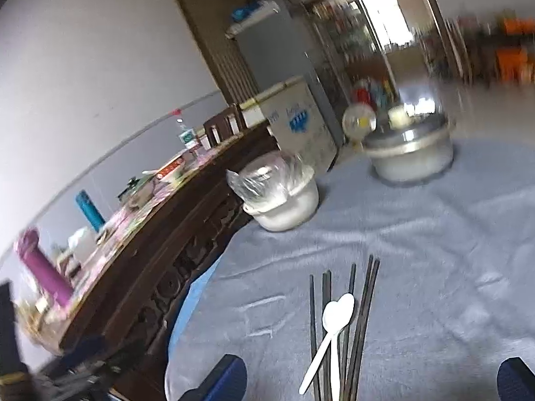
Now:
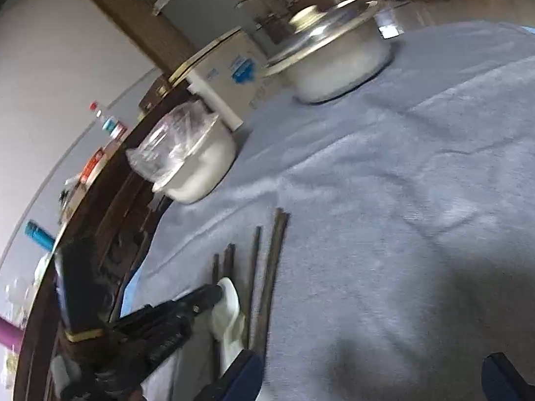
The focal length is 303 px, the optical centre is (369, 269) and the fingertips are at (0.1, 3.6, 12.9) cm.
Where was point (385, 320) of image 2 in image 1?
[448, 326]
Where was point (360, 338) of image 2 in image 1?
[432, 334]
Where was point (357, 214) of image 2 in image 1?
[430, 268]
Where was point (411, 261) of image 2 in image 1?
[463, 297]
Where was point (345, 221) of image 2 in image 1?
[422, 271]
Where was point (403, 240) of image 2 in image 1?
[458, 285]
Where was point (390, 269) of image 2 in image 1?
[451, 299]
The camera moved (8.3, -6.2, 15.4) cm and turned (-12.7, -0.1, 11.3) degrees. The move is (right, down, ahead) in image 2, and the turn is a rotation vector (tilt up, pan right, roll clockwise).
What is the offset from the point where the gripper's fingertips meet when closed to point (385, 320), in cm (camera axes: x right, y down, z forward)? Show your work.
Same point in image 1: (448, 326)
Lens distortion: small
Without the rotation = (448, 326) rotated by (12.7, 0.1, -11.3) degrees = (451, 242)
Parallax in y = 242 − 320 = -78 px
Pixels from centre = 242 − 269 = -27 px
Depth = (focal length × move down − pixels from centre × move ahead) ÷ parallax = (303 × (-6.2) − (-27) × 15.4) ÷ (-78) = (-1878.6 − (-415.8)) ÷ (-78) = -1462.8 ÷ (-78) = 18.8 cm
Right of the camera = (x − centre x) × depth ÷ focal length = (385 − 369) × 18.8 ÷ 303 = 1.0 cm
Down from the camera = (y − centre y) × depth ÷ focal length = (320 − 269) × 18.8 ÷ 303 = 3.2 cm
From the fingertips = (right, down, depth) − fingertips = (1.0, 3.2, 18.8) − (0.1, 3.6, 12.9) = (0.9, -0.4, 5.9) cm
Is that point where the fingertips would close? no
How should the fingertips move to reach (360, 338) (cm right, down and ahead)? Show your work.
Same point in image 1: (432, 334)
Lens distortion: small
Without the rotation = (432, 334) rotated by (12.7, 0.1, -11.3) degrees = (436, 253)
Parallax in y = 253 − 338 = -85 px
Pixels from centre = 253 − 269 = -16 px
Depth = (focal length × move down − pixels from centre × move ahead) ÷ parallax = (303 × (-6.2) − (-16) × 15.4) ÷ (-85) = (-1878.6 − (-246.4)) ÷ (-85) = -1632.2 ÷ (-85) = 19.2 cm
Right of the camera = (x − centre x) × depth ÷ focal length = (360 − 369) × 19.2 ÷ 303 = -0.6 cm
Down from the camera = (y − centre y) × depth ÷ focal length = (338 − 269) × 19.2 ÷ 303 = 4.4 cm
From the fingertips = (right, down, depth) − fingertips = (-0.6, 4.4, 19.2) − (0.1, 3.6, 12.9) = (-0.7, 0.8, 6.3) cm
Is that point where the fingertips would close? no
